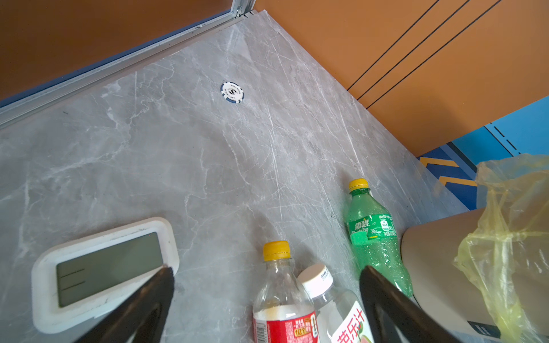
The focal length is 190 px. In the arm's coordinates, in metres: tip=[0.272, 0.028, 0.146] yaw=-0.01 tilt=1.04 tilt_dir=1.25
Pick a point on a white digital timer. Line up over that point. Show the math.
White digital timer: at (103, 273)
Going straight down, the gripper lands at: (205, 281)
Offset right in the image ≈ -0.083 m
Offset up in the image ≈ 0.005 m
Image right, in the arm's axes = (cos(yaw), sin(yaw)) = (cos(-0.01), sin(-0.01)) = (1.000, -0.010)
Image up, in the arm's axes = (-sin(yaw), cos(yaw)) = (0.010, 1.000)
Move = offset right × image right + offset up × image up = -0.083 × (1.000, -0.010) + 0.005 × (0.010, 1.000) = (-0.083, 0.006) m
Goal = tip + move = (0.272, 0.028) + (-0.083, 0.006) = (0.189, 0.034) m
Distance to move = √((-0.083)² + 0.006²) = 0.083 m
Lined up before moving (within 0.02 m)? 0.083 ≥ 0.02, so no
